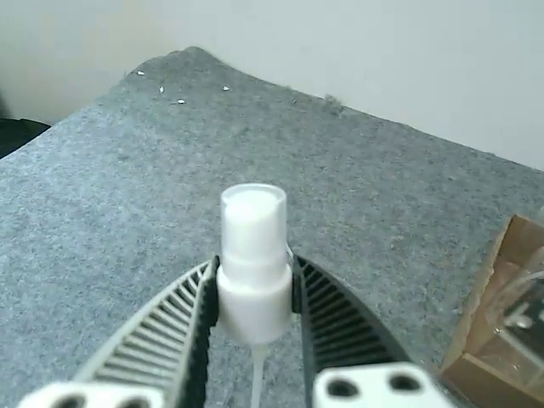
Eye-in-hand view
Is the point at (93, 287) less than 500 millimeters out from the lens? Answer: Yep.
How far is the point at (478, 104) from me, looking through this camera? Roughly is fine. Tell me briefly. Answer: 444 millimeters.
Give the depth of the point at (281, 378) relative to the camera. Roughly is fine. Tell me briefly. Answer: It's roughly 289 millimeters from the lens.
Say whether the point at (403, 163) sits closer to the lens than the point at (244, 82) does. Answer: Yep.
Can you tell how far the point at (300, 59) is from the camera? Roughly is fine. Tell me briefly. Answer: Somewhere near 521 millimeters.
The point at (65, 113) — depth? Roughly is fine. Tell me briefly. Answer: Estimated at 947 millimeters.
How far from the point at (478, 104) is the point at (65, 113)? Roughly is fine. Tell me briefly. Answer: Looks like 906 millimeters.
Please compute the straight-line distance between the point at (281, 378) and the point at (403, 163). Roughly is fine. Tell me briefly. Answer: They're about 287 millimeters apart.
